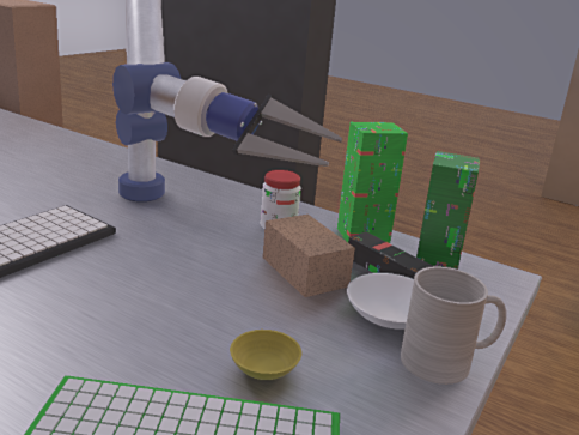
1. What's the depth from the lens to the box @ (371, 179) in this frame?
The camera is 100.9 cm from the box @ (371, 179).
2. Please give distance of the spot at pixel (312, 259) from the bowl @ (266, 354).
Close to 16.7 cm.
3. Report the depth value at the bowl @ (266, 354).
The camera is 74.7 cm from the bowl @ (266, 354).
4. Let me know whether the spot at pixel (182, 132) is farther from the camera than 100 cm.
Yes.
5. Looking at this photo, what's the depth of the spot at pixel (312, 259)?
Somewhere near 86.0 cm.
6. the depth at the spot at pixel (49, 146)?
Estimated at 138.8 cm.
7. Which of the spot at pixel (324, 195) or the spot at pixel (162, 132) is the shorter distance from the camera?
the spot at pixel (162, 132)
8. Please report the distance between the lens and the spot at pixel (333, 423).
I'd say 63.5 cm.
